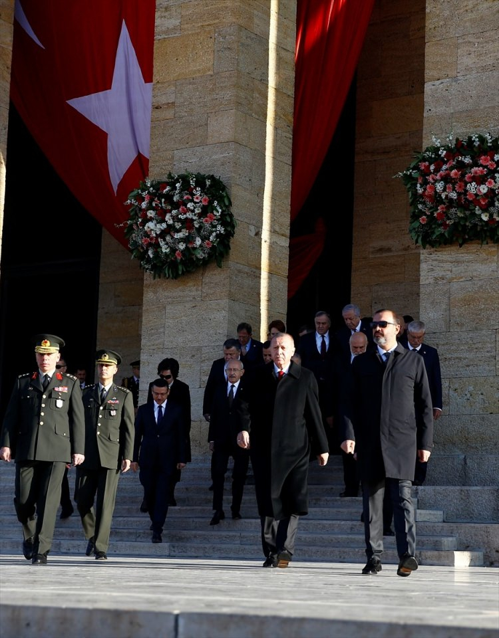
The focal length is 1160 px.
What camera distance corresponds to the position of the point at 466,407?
11648mm

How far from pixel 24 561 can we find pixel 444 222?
566 centimetres

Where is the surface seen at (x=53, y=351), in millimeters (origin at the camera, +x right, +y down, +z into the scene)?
(-1547, 260, 9148)

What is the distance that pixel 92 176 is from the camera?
15.5m

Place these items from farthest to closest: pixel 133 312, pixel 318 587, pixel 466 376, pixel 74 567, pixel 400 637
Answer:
pixel 133 312, pixel 466 376, pixel 74 567, pixel 318 587, pixel 400 637

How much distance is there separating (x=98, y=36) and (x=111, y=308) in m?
5.11

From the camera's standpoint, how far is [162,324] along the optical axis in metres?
13.9

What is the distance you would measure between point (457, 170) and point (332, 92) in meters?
2.98

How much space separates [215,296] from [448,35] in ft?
12.9

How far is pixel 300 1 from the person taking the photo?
14914 millimetres

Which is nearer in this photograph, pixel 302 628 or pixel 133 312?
pixel 302 628

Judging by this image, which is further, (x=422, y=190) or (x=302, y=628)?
(x=422, y=190)

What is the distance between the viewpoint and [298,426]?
8453mm

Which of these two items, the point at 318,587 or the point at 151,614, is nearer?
the point at 151,614

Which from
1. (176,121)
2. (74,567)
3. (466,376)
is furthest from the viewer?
(176,121)

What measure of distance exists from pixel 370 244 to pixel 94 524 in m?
8.35

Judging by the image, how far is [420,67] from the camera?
16938 millimetres

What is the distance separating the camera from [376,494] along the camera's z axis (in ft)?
26.2

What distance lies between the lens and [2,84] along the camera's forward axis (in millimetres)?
15430

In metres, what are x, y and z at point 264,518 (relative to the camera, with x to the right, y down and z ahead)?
(0.11, 1.46, 8.51)

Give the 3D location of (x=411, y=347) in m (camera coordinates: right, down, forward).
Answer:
(1.59, 0.28, 11.38)

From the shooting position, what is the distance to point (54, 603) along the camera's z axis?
4.71m

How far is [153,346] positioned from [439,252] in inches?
148
